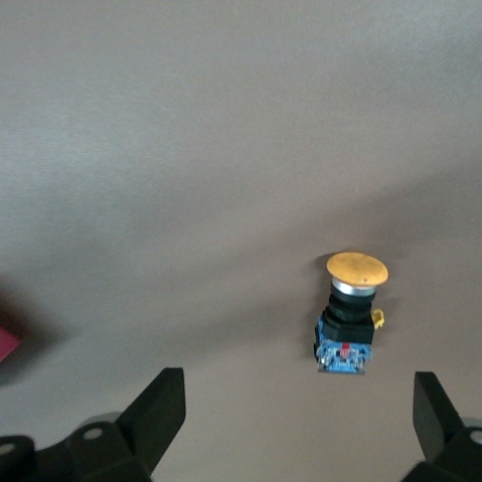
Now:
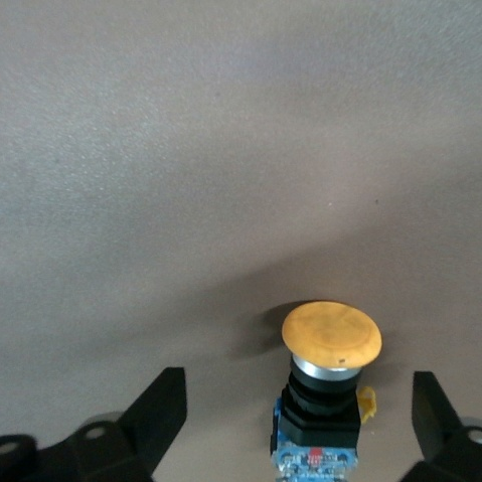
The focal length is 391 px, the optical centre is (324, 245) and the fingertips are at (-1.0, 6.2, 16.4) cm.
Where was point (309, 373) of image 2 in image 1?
[343, 291]
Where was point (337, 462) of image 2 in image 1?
[358, 355]
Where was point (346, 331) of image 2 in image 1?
[367, 266]
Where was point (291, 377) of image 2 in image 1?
[331, 296]
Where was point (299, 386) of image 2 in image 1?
[336, 301]
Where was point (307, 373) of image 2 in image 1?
[341, 291]
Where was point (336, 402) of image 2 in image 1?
[360, 311]
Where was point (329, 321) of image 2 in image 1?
[356, 261]
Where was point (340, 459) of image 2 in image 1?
[361, 352]
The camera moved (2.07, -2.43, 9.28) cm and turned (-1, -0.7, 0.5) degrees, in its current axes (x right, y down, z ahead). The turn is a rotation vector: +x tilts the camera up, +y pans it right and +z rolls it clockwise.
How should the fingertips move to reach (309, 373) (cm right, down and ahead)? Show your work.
In image 1: (343, 291)
Lens distortion: small
With the camera's turn undone = (343, 291) rotated by (1, 0.7, -0.5) degrees = (348, 284)
Parallax in y = 284 - 373 = -89 px
Pixels from centre = 284 - 245 = 39 px
Depth = (focal length * move down - pixels from centre * move ahead) / parallax = (391 * (-2.43) - 39 * 9.28) / (-89) = (-950.13 - 361.92) / (-89) = -1312.05 / (-89) = 14.7 cm
Right of the camera = (x - centre x) * depth / focal length = (309 - 324) * 14.7 / 391 = -0.6 cm
Down from the camera = (y - centre y) * depth / focal length = (373 - 245) * 14.7 / 391 = 4.8 cm
Offset = (right, down, depth) - fingertips = (-0.6, 4.8, 14.7) - (-1.0, 6.2, 16.4) = (0.4, -1.4, -1.7) cm
Between the fingers? maybe
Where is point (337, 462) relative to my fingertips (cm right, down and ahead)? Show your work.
In image 1: (358, 355)
Lens distortion: small
With the camera's turn undone = (358, 355) rotated by (1, 0.7, -0.5) degrees = (364, 347)
Parallax in y = 347 - 462 = -115 px
Pixels from centre = 347 - 245 = 102 px
Depth = (focal length * move down - pixels from centre * move ahead) / parallax = (391 * (-2.43) - 102 * 9.28) / (-115) = (-950.13 - 946.56) / (-115) = -1896.69 / (-115) = 16.5 cm
Right of the camera = (x - centre x) * depth / focal length = (337 - 324) * 16.5 / 391 = 0.5 cm
Down from the camera = (y - centre y) * depth / focal length = (462 - 245) * 16.5 / 391 = 9.2 cm
Offset = (right, down, depth) - fingertips = (0.5, 9.2, 16.5) - (-1.0, 6.2, 16.4) = (1.5, 3.0, 0.1) cm
Between the fingers? no
